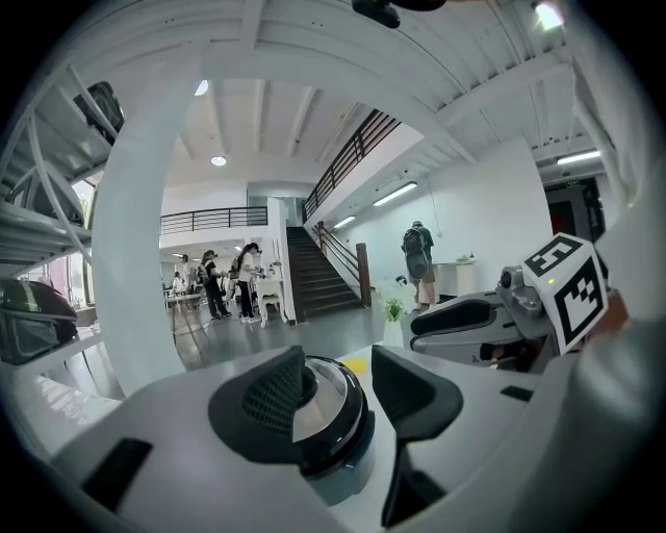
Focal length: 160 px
Operator: depth from camera for the spot at pixel x=279, y=175
Robot: 6.17 meters.
Operator: I'd like the distance from the camera to the cooker seen at x=331, y=411.
Robot: 0.17 meters.
Operator: The spot at pixel x=270, y=153 is how far from the camera?
Robot: 5.79 meters.
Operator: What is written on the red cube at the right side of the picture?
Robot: The cube is white, with black marker patterns
Operator: Camera distance of the spot at pixel x=443, y=174?
Robot: 2.40 meters.
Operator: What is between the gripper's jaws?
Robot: A round, silver-topped appliance with a black rim
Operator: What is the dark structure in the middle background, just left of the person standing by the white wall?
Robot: A staircase
